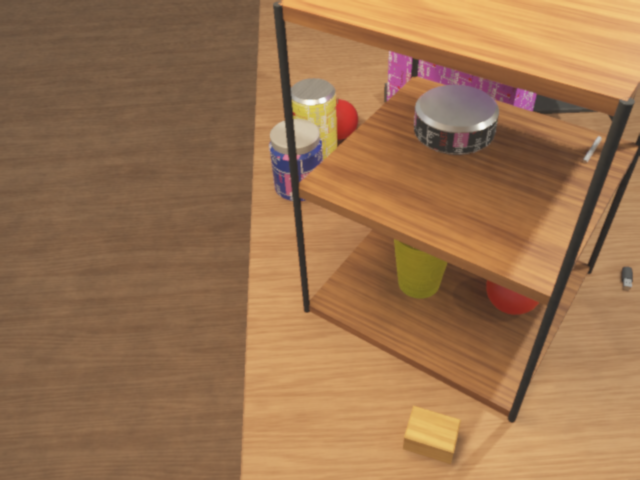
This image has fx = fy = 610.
is the block seen at <431, 434> closer than 780 millimetres to the camera
Write 1 for yes and 0 for no.
1

Could you estimate how far the can seen at <455, 119> is from the camera, in mm?
615 millimetres

Would you say the surface at <108, 374> or the jar seen at <305, 154> is farther from the camera?
The surface at <108, 374>

Estimate how far from the lens the surface at <598, 371> is. Use mm.
672 millimetres

The surface at <589, 340> farther than the surface at <361, 35> by, in mm?
253 millimetres

Can you estimate how far the block seen at <431, 434> is from the jar seen at <305, 154>, in mm?
403 millimetres

Is the separation between the surface at <300, 119> and the camera under 400 millimetres? Write 1 for yes and 0 for no.
0

Give me the depth of the surface at <583, 152>. Use mm.
625 millimetres

